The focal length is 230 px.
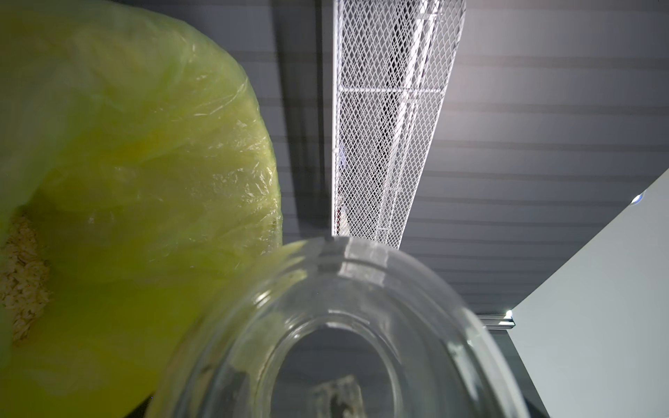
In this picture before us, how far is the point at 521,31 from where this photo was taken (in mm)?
294

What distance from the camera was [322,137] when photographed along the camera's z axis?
39.2 centimetres

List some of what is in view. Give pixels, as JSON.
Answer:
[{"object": "clear glass jar", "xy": [361, 307]}]

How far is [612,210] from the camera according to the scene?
47.1 centimetres

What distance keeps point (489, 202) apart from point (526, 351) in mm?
538

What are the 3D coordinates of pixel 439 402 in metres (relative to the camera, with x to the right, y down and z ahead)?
(0.035, 0.060, 0.078)

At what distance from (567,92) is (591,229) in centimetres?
34.3

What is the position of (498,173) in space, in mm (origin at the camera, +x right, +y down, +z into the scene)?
(296, -60, 422)

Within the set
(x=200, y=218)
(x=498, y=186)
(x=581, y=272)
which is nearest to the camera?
(x=200, y=218)

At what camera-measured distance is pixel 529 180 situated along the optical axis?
43.0cm

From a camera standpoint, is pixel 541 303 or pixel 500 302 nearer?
pixel 541 303

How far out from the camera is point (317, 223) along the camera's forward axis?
0.521 meters

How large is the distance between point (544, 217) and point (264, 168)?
1.863 ft

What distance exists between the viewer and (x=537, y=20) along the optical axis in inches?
11.27

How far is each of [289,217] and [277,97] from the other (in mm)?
238

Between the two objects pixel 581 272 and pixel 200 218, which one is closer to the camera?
pixel 200 218

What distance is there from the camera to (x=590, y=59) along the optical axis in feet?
1.016

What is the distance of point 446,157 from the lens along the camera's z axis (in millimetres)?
407
